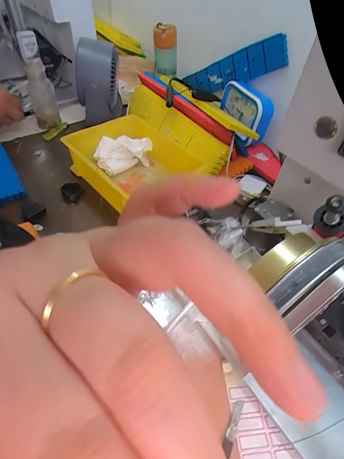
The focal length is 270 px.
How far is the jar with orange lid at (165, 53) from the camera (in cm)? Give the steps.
Edges: (165, 23), (165, 75)
Real span ≈ 13.6 cm
Apparent span = 75 − 23 = 52 px
Depth = focal length × real span / apparent span = 270 × 13.6 / 52 = 70.6 cm
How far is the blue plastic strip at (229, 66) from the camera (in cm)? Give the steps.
Edges: (184, 81), (287, 39)
Real span ≈ 26.4 cm
Apparent span = √((287 − 184)² + (81 − 39)²) = 111 px
Depth = focal length × real span / apparent span = 270 × 26.4 / 111 = 64.2 cm
